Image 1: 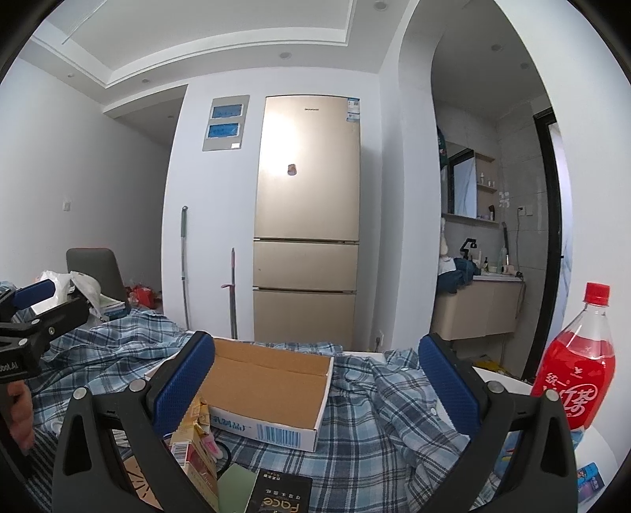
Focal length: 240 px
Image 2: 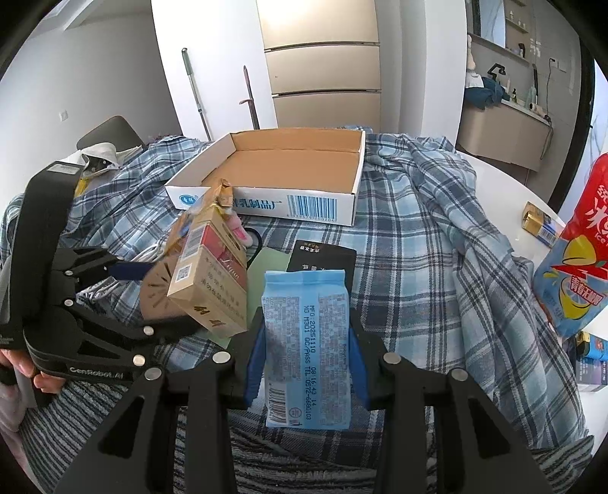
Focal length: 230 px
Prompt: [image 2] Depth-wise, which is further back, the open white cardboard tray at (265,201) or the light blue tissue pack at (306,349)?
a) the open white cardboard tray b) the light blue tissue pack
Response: a)

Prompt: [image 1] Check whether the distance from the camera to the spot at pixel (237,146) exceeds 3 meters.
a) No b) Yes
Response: a)

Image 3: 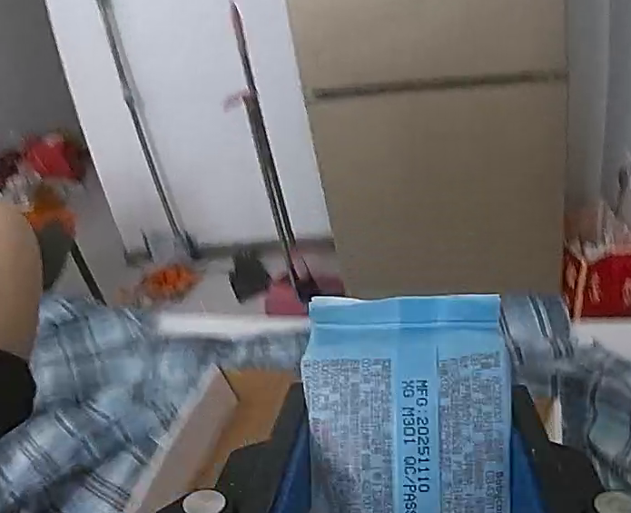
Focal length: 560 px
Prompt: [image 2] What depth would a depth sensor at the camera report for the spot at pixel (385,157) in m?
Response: 0.3 meters

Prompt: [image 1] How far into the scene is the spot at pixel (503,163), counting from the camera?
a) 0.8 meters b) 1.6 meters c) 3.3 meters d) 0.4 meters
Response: b)

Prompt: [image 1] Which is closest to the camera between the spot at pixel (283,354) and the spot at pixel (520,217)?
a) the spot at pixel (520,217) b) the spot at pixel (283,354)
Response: b)

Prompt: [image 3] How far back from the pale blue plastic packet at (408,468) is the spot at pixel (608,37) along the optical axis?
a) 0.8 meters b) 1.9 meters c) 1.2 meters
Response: c)

